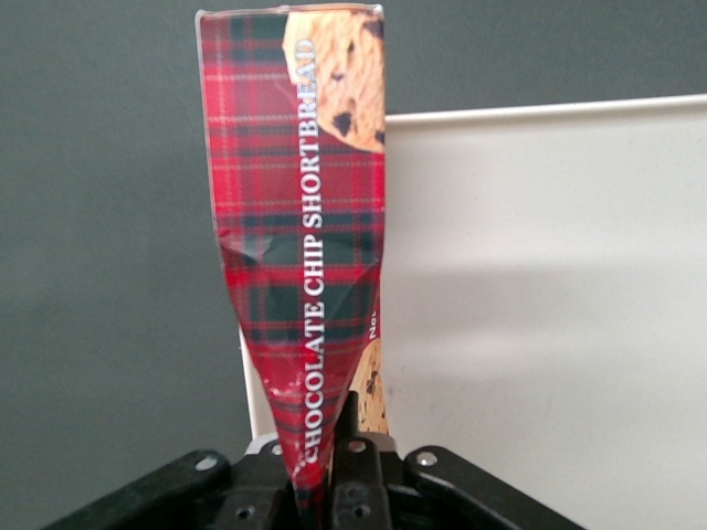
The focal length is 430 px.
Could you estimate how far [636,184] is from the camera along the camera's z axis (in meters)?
0.201

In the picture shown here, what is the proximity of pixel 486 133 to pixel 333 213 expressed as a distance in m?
0.148

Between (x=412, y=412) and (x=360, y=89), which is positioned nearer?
(x=360, y=89)

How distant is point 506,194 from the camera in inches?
8.01

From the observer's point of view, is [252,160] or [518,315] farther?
[518,315]

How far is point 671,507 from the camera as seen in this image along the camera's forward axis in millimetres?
231

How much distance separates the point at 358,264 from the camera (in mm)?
79

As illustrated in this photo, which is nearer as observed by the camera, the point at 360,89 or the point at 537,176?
the point at 360,89

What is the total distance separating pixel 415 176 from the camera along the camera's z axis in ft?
0.665

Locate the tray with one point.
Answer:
(552, 310)

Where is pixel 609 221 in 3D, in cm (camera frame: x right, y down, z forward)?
(12.1, -2.4, 20.5)

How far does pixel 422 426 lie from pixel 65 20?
0.841 ft

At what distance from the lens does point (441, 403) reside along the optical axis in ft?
0.734

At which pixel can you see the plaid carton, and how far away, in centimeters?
(304, 254), 7.7 centimeters

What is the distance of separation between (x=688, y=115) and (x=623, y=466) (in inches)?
7.05

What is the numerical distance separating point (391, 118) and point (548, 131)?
73 millimetres

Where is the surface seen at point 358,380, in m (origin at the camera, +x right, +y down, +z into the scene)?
(0.001, 0.038, 0.150)

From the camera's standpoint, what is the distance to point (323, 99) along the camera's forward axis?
2.88 inches

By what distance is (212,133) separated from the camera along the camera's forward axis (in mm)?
74
